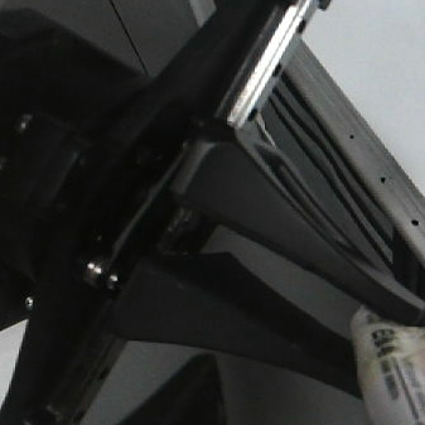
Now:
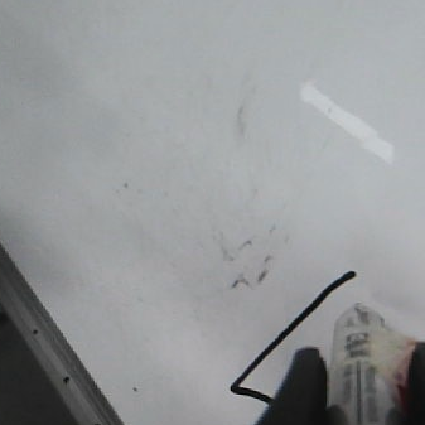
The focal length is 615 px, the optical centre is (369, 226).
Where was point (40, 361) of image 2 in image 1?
[356, 163]
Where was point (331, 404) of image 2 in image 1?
on the gripper
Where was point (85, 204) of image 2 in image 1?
[420, 9]
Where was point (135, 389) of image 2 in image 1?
out of view
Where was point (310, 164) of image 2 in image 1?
out of view
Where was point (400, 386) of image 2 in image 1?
on the gripper
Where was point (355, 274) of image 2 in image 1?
out of view
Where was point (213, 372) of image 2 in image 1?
out of view
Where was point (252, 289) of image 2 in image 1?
out of view
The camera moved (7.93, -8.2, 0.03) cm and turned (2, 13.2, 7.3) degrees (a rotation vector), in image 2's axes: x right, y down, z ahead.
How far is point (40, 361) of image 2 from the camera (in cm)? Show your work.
Match in image 1: (356, 163)
Lens distortion: too large to triangulate
Estimated depth ≈ 30.5 cm
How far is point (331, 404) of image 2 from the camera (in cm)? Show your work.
Match in image 1: it moves with the camera, so can't triangulate
Estimated depth ≈ 9.8 cm
